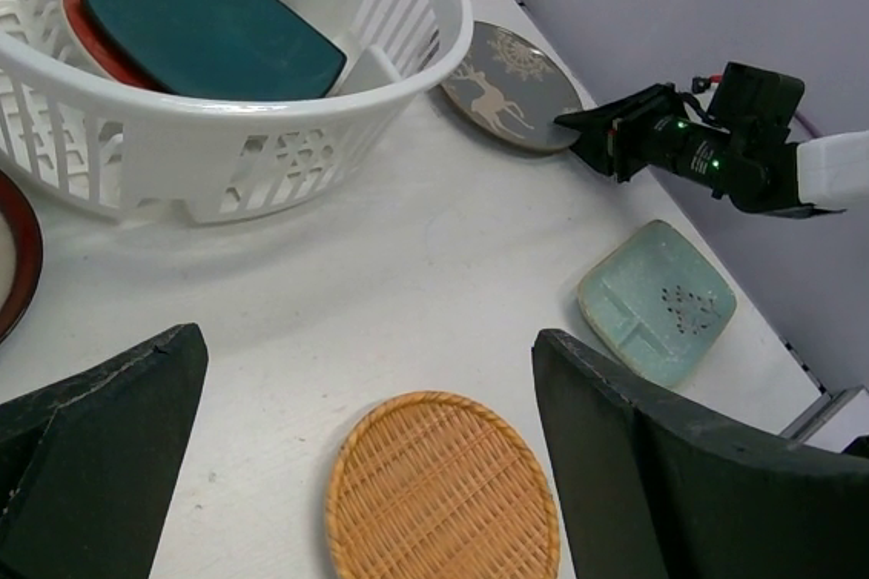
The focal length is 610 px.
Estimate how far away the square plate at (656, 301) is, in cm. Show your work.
Real span ≈ 13.4 cm
Edge pixels: (610, 256), (706, 352)
Span in the image = √((706 - 610)² + (352 - 256)²) = 136 px
Depth = focal length · real span / span in the image = 610 · 13.4 / 136 = 60.1 cm
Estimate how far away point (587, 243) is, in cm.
65.4
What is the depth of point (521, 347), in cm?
54.2
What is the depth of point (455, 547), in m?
0.414
